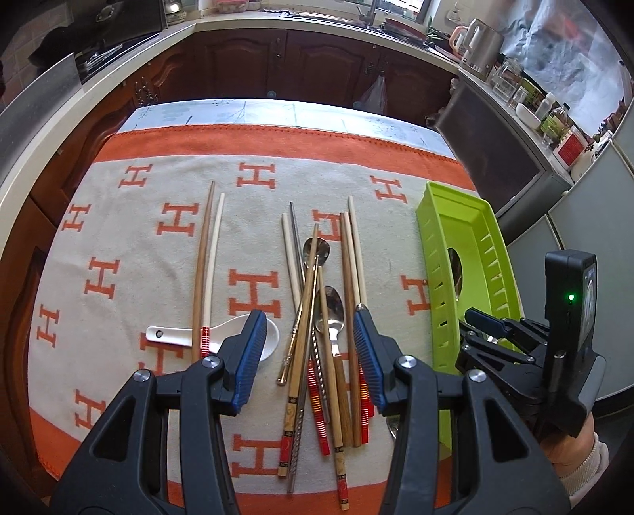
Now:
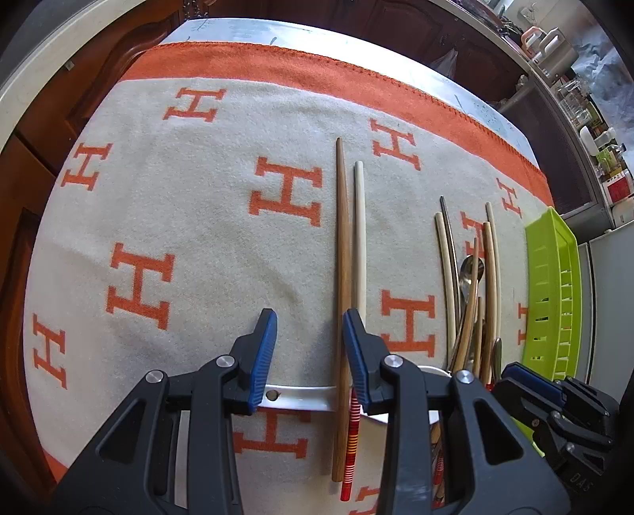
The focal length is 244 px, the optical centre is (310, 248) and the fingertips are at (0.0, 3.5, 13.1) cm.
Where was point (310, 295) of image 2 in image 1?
[183, 274]
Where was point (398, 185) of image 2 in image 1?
[251, 202]
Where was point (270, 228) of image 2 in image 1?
[166, 240]
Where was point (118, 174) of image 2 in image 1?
[94, 221]
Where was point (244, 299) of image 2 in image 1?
[150, 279]
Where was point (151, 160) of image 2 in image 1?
[111, 212]
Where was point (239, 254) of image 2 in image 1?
[149, 256]
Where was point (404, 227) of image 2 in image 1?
[252, 228]
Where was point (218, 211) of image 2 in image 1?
[142, 235]
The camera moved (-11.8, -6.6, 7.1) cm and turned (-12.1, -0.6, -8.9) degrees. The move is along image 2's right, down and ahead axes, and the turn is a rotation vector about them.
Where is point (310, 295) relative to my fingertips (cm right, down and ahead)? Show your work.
Match in image 1: (183, 274)
Lens distortion: too large to triangulate
Estimated depth ≈ 13.9 cm
Right of the camera = (x - centre x) × depth / focal length = (310 - 310) × 13.9 / 244 = 0.0 cm
Down from the camera = (y - centre y) × depth / focal length = (295 - 248) × 13.9 / 244 = 2.7 cm
From the fingertips = (right, down, depth) - fingertips = (0.0, 2.7, 13.9) - (0.0, 3.5, 13.1) = (0.0, -0.8, 0.8) cm
Would the fingertips close on that exact spot? maybe
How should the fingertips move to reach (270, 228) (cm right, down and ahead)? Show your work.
Match in image 1: (166, 240)
Lens distortion: too large to triangulate
Estimated depth ≈ 14.5 cm
Right of the camera = (x - centre x) × depth / focal length = (270 - 310) × 14.5 / 244 = -2.4 cm
Down from the camera = (y - centre y) × depth / focal length = (228 - 248) × 14.5 / 244 = -1.2 cm
From the fingertips = (right, down, depth) - fingertips = (-2.4, -1.2, 14.5) - (0.0, 3.5, 13.1) = (-2.4, -4.7, 1.4) cm
Would the fingertips close on that exact spot? no
